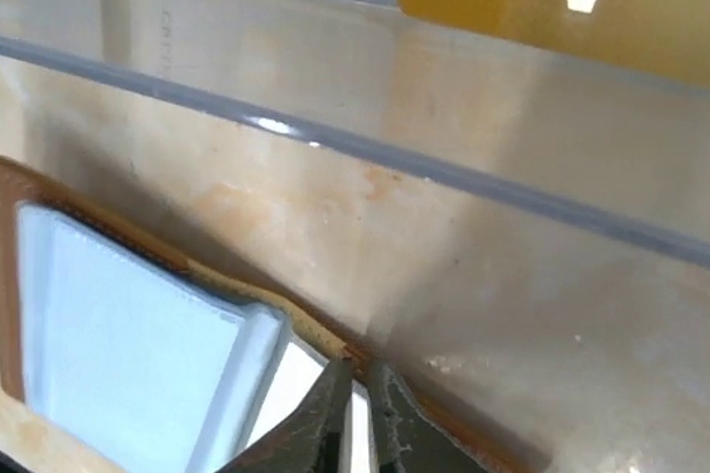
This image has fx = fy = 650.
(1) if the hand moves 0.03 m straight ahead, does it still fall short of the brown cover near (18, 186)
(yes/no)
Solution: yes
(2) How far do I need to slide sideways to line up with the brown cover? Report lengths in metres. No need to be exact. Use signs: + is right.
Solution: -0.09
